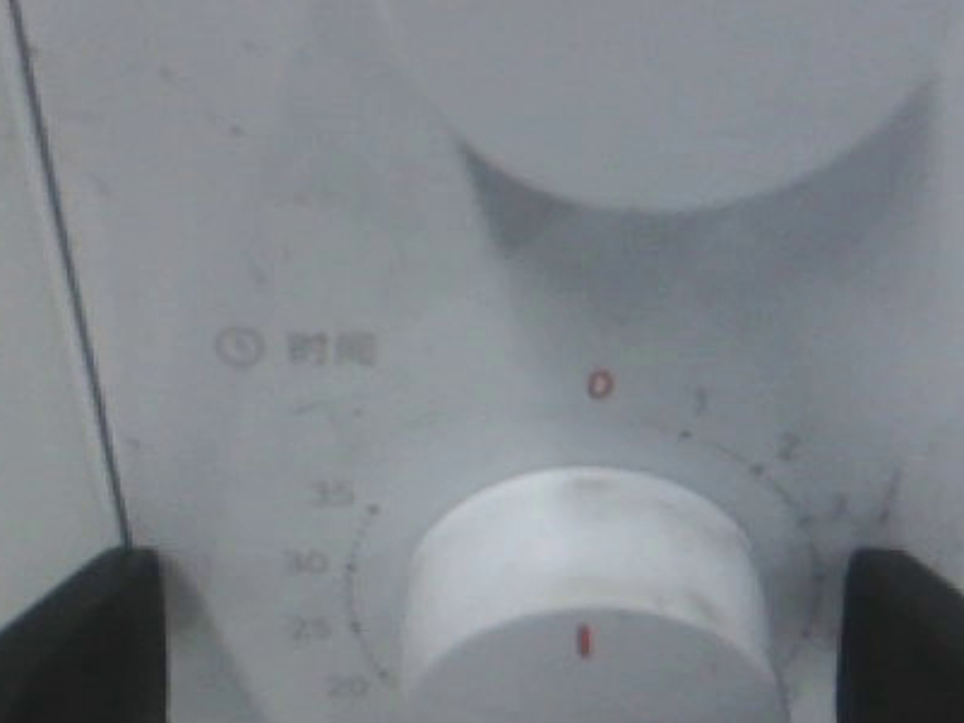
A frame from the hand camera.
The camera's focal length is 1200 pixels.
lateral move to align with the round white timer knob @ [592, 695] - Right 0.7 cm.
distance from camera to the round white timer knob @ [592, 695] - 10.9 cm.
